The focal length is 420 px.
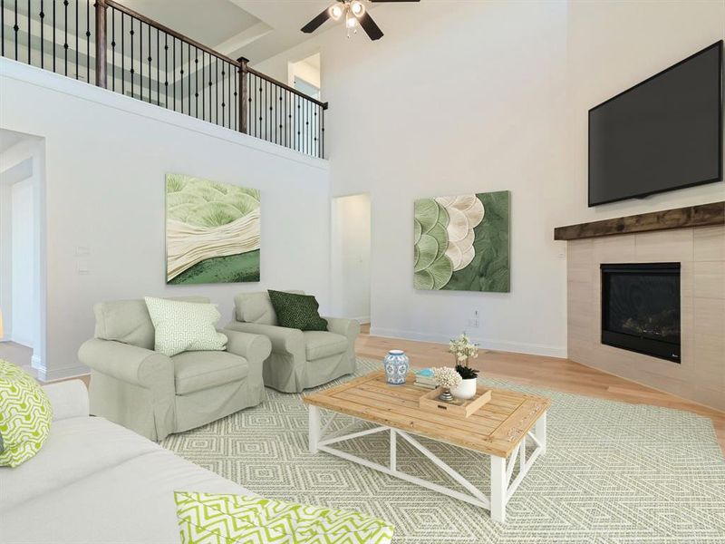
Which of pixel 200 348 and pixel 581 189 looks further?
pixel 581 189

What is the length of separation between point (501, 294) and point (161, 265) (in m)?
4.03

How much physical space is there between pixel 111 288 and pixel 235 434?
2.48 meters

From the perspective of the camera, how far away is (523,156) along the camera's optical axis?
200 inches

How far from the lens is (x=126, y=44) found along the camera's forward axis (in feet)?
25.1

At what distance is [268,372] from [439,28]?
5.05m

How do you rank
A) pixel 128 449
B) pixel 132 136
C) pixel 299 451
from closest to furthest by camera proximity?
pixel 128 449, pixel 299 451, pixel 132 136

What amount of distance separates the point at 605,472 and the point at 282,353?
89.4 inches

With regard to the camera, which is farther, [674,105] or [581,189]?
[581,189]

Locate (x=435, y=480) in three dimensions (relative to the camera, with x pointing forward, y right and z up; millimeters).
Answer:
(2070, 360, -1032)

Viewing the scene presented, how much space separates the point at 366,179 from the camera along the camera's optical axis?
6465 millimetres

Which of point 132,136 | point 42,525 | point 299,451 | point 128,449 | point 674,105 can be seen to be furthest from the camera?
point 132,136

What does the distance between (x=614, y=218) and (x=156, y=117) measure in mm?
4933

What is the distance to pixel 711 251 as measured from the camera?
10.6 ft

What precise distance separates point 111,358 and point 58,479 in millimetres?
1413

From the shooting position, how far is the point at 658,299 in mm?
3787

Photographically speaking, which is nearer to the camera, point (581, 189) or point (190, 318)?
point (190, 318)

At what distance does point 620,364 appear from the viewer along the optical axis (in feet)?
13.4

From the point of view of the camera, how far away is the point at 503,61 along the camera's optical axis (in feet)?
17.1

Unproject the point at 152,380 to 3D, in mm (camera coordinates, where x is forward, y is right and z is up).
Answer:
(2422, -1212, -626)

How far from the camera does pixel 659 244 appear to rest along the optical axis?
3.69m

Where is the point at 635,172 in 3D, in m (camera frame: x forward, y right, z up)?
(3.93, 2.56, 0.93)

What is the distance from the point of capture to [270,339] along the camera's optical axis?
3.35 meters
